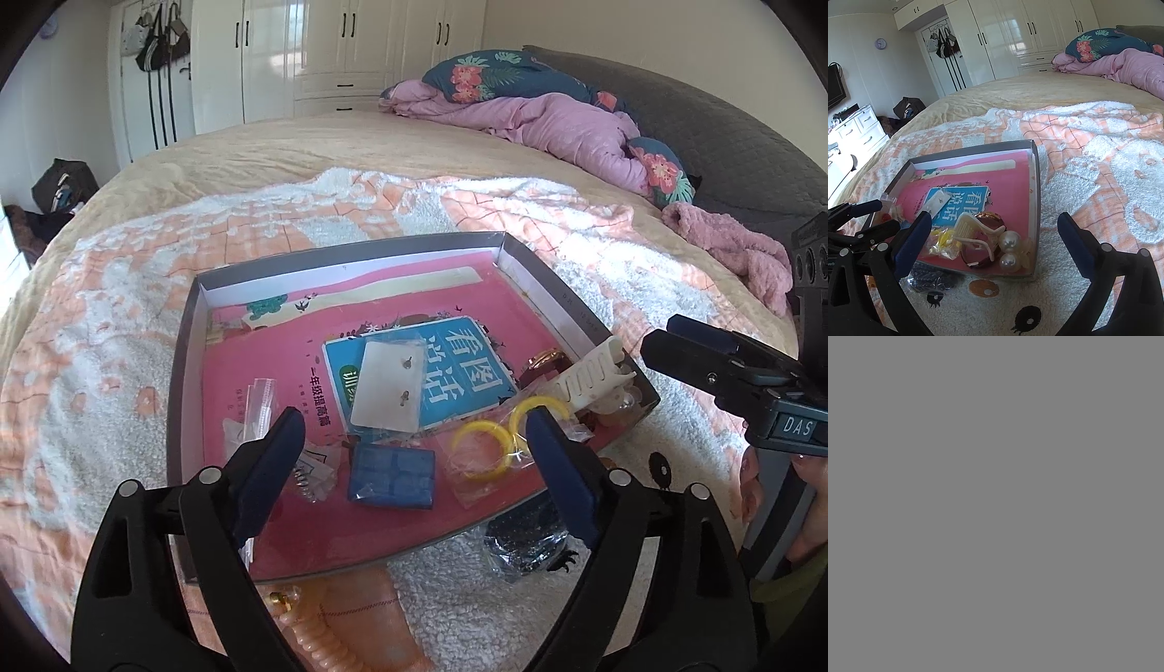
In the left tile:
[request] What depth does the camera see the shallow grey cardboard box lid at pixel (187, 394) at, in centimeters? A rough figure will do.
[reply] Somewhere near 16 cm.
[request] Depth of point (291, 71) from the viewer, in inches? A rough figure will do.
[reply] The camera is 65 in from point (291, 71).
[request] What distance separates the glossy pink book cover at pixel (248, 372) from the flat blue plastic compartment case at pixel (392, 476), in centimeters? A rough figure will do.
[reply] 13 cm
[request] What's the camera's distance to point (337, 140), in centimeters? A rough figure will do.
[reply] About 77 cm.
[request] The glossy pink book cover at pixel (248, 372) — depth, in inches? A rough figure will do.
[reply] The camera is 8 in from the glossy pink book cover at pixel (248, 372).
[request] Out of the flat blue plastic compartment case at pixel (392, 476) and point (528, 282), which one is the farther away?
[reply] That's point (528, 282).
